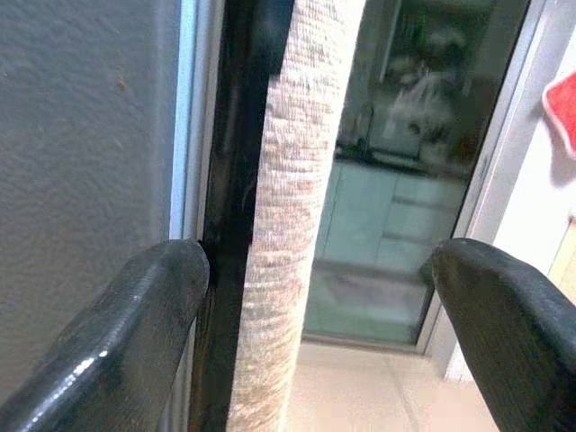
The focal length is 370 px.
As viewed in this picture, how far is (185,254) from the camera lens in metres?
0.086

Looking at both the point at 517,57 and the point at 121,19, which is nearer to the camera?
the point at 121,19

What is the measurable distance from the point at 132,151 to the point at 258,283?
4.7 cm

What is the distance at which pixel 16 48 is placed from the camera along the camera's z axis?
0.083m

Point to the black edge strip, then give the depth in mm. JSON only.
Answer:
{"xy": [238, 180], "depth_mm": 91}

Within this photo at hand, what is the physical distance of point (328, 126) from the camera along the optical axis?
0.095m

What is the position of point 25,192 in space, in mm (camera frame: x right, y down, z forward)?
(-70, -6, 95)

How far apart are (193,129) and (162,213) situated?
0.085 feet

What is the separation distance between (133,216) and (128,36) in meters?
0.044

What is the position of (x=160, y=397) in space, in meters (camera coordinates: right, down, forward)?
(-0.026, 0.036, 0.072)

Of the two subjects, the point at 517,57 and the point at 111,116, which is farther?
the point at 517,57

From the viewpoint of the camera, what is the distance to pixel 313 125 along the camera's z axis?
91 millimetres

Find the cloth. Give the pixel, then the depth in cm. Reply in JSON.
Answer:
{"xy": [298, 207], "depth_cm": 9.8}

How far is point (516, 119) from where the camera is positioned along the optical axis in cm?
99.6

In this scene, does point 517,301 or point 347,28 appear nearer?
point 517,301

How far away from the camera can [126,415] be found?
0.060 metres

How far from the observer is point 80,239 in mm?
101

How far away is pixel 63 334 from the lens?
0.063 meters
